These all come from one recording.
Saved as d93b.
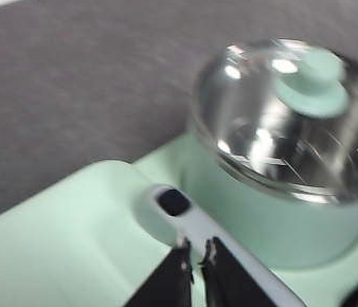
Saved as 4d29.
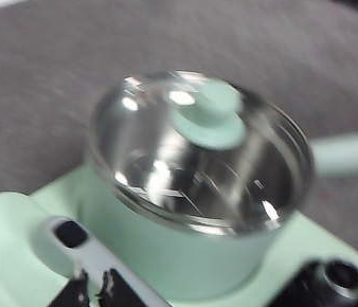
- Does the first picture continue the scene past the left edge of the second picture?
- yes
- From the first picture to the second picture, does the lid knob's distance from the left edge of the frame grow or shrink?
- shrink
